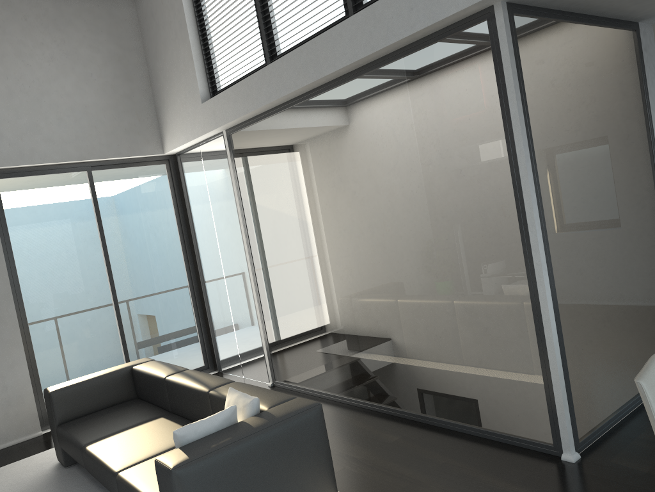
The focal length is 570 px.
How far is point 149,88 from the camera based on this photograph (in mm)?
6637

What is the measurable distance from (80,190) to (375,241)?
3.61 meters

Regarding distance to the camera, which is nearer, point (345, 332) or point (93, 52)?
point (345, 332)

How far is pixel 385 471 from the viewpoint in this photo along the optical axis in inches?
144

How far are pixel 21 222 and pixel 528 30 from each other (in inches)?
200

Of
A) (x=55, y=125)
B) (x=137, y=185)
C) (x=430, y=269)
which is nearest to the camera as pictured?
(x=430, y=269)

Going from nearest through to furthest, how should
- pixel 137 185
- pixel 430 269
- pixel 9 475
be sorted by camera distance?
pixel 430 269 → pixel 9 475 → pixel 137 185

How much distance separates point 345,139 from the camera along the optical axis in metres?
4.42

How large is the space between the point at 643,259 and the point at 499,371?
1465 mm

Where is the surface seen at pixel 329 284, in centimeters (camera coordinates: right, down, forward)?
(1, 33, 492)

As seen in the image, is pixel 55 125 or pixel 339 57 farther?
pixel 55 125

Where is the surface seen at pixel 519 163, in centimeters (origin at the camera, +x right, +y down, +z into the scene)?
(112, -48, 330)

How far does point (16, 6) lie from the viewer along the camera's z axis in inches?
229

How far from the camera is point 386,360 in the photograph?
4.51m

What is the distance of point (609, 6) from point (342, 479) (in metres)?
3.54

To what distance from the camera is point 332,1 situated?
4281 mm

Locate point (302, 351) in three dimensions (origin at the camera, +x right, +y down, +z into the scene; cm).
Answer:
(-24, 101, 542)

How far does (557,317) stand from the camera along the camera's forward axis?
337 cm

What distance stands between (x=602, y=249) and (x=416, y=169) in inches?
52.6

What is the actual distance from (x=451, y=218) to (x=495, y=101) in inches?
31.6

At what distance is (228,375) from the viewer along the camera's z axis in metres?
6.70

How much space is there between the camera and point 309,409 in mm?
3140

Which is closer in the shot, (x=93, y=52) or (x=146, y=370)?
(x=146, y=370)
